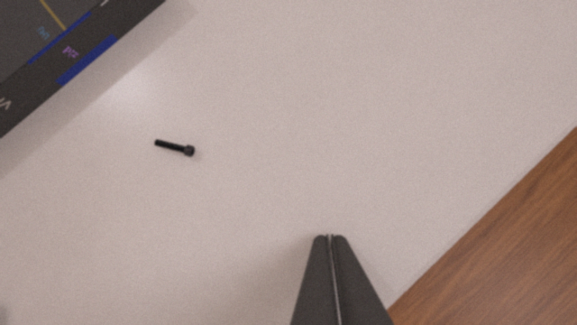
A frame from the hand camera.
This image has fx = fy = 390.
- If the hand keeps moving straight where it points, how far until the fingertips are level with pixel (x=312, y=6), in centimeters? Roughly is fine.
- 6 cm.
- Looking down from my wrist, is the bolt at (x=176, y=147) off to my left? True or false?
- True
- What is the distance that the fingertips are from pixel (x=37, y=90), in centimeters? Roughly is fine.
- Pixel (x=37, y=90) is 14 cm away.
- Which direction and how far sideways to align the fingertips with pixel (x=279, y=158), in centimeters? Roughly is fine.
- Estimate: 2 cm to the left.
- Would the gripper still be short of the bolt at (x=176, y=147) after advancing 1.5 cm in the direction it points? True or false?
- True
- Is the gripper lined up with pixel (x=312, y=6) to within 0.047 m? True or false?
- False
